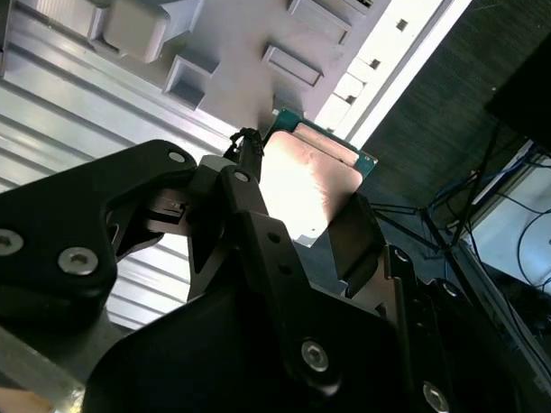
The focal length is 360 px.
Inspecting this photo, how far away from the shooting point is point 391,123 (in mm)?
1241

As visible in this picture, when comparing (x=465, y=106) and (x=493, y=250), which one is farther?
(x=493, y=250)

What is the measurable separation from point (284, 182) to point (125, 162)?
68 mm

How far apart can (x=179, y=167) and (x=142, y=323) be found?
51.2 cm

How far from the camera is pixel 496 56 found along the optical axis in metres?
1.11

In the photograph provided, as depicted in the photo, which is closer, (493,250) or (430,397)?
(430,397)

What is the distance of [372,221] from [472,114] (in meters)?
1.29

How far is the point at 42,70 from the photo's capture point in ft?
1.14

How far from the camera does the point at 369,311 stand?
0.304 ft

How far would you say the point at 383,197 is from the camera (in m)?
1.41

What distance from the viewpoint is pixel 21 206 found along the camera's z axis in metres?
0.07

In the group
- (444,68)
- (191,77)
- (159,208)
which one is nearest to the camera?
(159,208)

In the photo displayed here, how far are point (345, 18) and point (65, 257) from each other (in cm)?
31.7

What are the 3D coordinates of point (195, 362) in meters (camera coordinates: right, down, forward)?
(-0.014, 0.027, 0.062)

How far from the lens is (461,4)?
309 mm

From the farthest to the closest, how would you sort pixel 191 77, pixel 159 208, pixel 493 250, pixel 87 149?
pixel 493 250 → pixel 87 149 → pixel 191 77 → pixel 159 208

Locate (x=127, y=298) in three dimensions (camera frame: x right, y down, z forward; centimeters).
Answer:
(-21.3, 13.2, 51.6)

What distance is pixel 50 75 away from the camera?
1.143ft

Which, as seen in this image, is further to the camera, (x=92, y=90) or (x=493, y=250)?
(x=493, y=250)

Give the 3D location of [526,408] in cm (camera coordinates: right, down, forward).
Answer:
(5.7, 4.6, 8.0)

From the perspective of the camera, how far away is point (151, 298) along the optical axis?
0.52 metres

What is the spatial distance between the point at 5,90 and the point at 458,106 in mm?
1253

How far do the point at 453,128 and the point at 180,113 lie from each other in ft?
3.78
